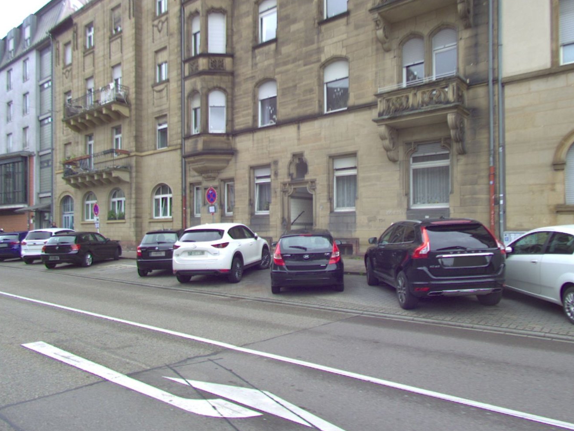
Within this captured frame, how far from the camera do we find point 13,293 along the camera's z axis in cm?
1083

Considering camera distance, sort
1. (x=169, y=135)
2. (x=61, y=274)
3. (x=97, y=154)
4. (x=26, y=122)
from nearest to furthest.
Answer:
(x=61, y=274) < (x=169, y=135) < (x=97, y=154) < (x=26, y=122)

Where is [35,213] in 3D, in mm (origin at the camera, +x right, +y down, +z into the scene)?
(-19885, -188, 34003)

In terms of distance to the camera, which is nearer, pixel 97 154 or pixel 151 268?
pixel 151 268

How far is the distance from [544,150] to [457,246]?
6630 mm

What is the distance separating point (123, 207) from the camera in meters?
25.6

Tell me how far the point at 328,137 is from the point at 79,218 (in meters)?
19.5

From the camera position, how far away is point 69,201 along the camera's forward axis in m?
30.7

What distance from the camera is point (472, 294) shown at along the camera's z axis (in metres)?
7.39

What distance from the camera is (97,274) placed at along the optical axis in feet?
51.0

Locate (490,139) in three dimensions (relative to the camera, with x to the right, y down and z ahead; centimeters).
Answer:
(609, -220, 1303)

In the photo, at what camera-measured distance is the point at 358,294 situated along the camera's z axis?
10136 millimetres

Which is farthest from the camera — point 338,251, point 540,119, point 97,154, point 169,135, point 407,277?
point 97,154

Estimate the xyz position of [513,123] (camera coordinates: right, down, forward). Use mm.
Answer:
(6569, -2582, 12658)

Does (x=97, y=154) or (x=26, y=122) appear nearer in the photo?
(x=97, y=154)

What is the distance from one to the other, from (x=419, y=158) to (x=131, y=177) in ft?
53.8

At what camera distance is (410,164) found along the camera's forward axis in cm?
1479

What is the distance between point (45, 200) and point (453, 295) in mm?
34045

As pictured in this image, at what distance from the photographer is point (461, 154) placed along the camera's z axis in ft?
43.9

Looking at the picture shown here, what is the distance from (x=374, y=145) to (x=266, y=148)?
5.15 metres

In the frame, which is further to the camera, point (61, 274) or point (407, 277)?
point (61, 274)

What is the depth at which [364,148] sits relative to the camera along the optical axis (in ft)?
51.4

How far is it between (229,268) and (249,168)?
8.28m
